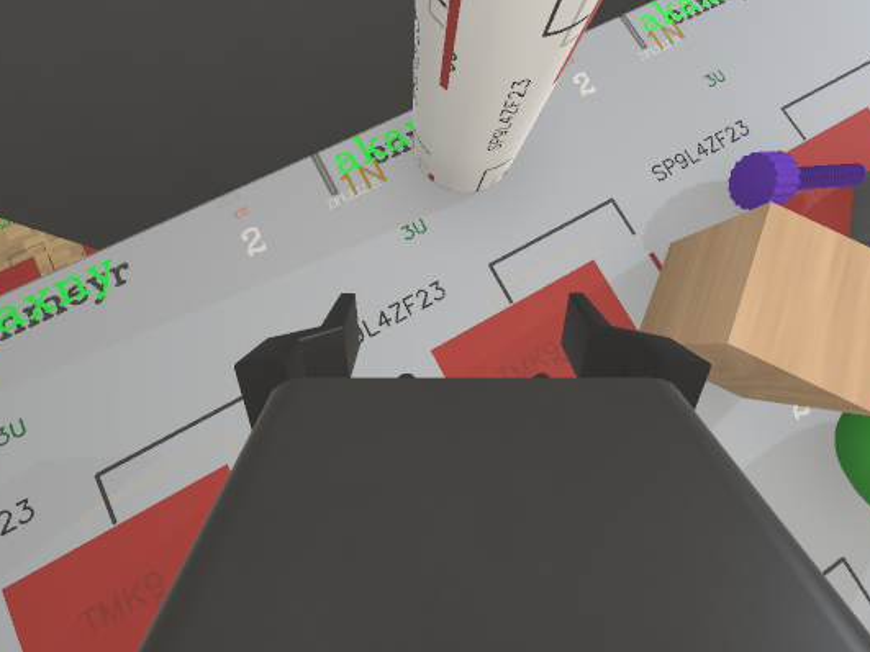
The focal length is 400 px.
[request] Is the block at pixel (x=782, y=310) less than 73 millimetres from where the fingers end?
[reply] No.
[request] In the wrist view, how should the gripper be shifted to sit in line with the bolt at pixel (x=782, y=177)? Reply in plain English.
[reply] You'd go 155 millimetres to the right and 40 millimetres up.
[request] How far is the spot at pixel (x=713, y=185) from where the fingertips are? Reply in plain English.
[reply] About 169 millimetres from the spot at pixel (x=713, y=185).
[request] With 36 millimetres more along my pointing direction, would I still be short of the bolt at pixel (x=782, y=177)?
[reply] Yes.
